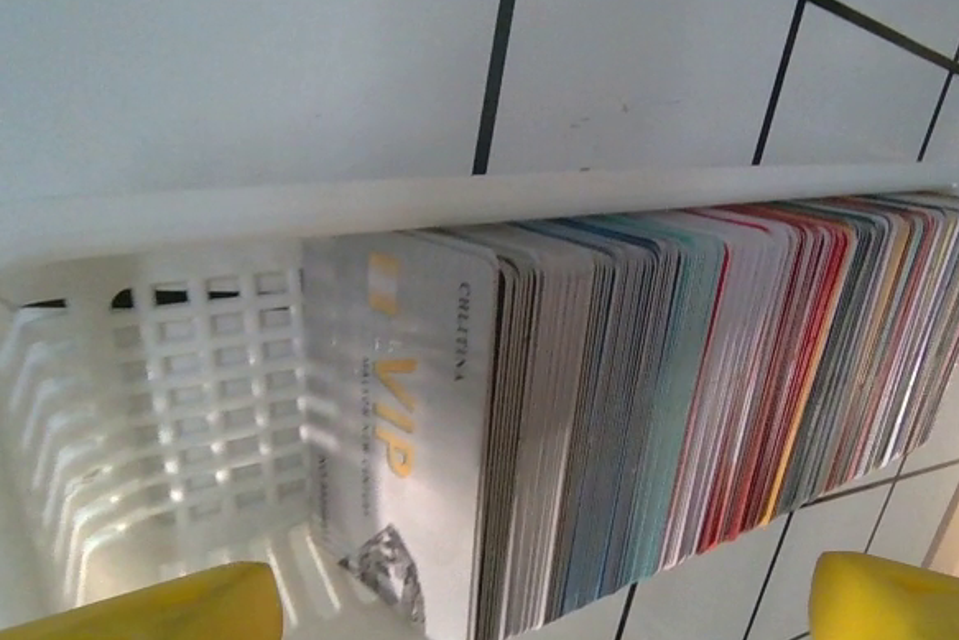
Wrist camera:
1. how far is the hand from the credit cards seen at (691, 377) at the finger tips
6.2 cm
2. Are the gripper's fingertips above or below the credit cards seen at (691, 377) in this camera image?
below
